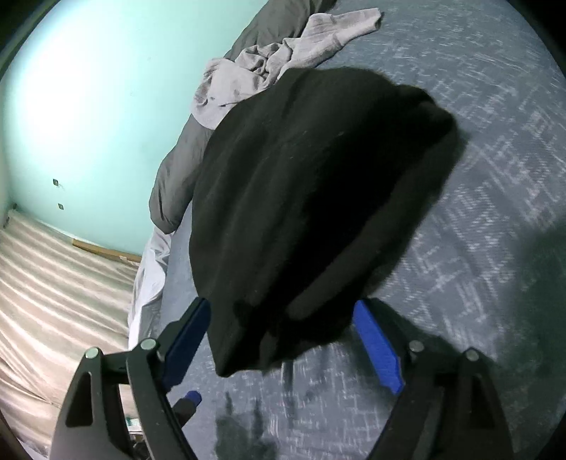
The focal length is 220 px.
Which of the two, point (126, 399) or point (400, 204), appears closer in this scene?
point (400, 204)

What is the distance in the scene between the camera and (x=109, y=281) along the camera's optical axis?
1.37m

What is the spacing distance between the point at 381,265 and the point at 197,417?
0.37 m

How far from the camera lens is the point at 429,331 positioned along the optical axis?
7.5cm

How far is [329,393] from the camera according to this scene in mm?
106

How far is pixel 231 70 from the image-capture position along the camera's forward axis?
18.99 inches

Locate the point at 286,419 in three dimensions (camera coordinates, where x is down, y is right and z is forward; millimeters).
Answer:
(129, 3, 121)

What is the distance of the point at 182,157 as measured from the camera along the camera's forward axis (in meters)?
0.74

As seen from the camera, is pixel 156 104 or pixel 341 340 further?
pixel 156 104

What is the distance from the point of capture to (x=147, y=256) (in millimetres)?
1169

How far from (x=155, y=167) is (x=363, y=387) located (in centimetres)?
133.2

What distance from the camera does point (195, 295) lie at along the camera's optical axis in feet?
1.33

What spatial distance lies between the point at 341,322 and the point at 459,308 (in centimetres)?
6.7

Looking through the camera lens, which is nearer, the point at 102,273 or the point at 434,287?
the point at 434,287

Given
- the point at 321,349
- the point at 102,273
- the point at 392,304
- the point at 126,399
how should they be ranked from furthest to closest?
1. the point at 102,273
2. the point at 126,399
3. the point at 321,349
4. the point at 392,304

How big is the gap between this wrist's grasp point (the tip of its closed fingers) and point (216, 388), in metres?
0.20

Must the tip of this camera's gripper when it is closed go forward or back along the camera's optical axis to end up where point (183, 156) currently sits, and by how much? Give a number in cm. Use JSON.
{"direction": "forward", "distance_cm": 60.9}

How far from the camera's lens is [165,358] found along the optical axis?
6.0 cm

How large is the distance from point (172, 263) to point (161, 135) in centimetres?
66.6

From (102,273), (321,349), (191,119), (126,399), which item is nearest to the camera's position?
(321,349)

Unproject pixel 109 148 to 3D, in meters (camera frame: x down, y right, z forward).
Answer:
(-0.553, -1.008, 0.878)

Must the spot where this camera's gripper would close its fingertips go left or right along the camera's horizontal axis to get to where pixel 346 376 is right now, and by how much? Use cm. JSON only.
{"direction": "right", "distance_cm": 3.5}

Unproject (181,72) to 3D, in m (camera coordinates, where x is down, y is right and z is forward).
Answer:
(-0.770, -0.456, 0.679)

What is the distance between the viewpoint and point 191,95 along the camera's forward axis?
78.0 cm

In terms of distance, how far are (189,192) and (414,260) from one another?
0.90 meters

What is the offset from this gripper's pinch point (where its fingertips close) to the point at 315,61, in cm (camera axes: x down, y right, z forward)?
(-32.7, 5.2, 12.8)

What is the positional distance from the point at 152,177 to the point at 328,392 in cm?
136.1
